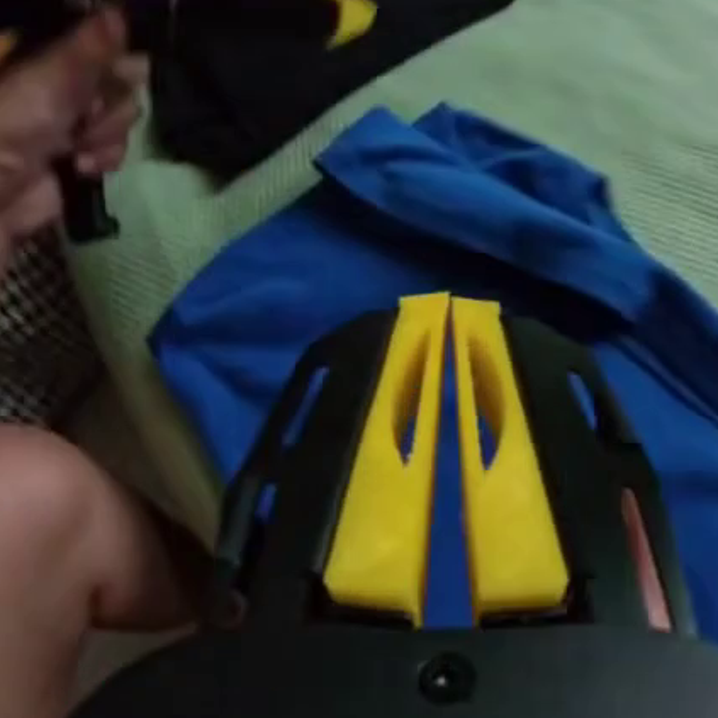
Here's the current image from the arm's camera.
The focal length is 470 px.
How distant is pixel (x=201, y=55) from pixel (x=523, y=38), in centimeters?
roughly 37.6 cm
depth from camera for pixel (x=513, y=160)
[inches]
roughly 13.1 in
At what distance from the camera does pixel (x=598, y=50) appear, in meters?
roughly 0.380 m
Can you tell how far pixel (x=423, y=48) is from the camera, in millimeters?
roughly 425 mm
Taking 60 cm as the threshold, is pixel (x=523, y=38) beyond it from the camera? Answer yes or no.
no
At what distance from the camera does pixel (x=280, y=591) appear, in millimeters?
roughly 65 mm
